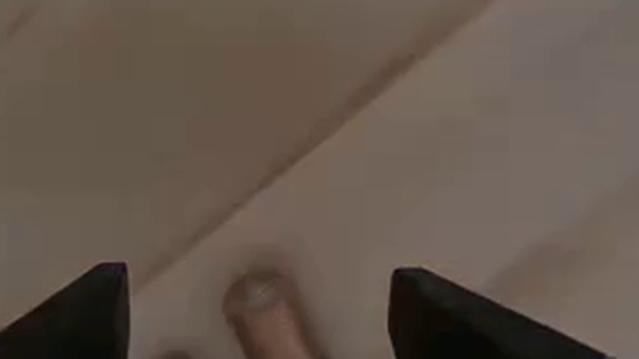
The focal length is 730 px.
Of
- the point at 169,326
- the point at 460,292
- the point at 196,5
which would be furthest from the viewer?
the point at 169,326

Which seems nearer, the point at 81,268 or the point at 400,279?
the point at 400,279

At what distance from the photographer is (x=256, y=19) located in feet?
0.413

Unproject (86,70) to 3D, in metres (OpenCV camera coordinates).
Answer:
(-0.040, -0.019, 0.121)

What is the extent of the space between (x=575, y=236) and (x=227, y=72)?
0.265 feet

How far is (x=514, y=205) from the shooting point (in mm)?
153

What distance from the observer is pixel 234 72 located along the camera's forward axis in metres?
0.128

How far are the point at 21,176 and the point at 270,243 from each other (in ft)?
0.161

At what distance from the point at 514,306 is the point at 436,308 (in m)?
0.075

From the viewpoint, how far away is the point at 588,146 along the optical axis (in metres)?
0.152

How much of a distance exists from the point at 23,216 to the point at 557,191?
0.104 m

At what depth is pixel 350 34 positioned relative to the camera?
0.131m

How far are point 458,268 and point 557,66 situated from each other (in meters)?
0.044

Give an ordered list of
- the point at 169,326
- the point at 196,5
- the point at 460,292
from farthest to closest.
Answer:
1. the point at 169,326
2. the point at 196,5
3. the point at 460,292

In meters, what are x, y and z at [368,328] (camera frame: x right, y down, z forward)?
(0.010, 0.031, 0.156)

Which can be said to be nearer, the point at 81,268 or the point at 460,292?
the point at 460,292

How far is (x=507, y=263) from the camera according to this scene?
0.520 feet

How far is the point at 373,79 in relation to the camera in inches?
5.34

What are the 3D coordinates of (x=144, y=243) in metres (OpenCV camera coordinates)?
(-0.034, 0.012, 0.136)

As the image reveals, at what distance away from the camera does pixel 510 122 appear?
0.146 meters

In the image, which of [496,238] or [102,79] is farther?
[496,238]

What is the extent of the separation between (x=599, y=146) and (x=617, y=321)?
4.3 cm

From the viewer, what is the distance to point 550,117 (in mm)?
148
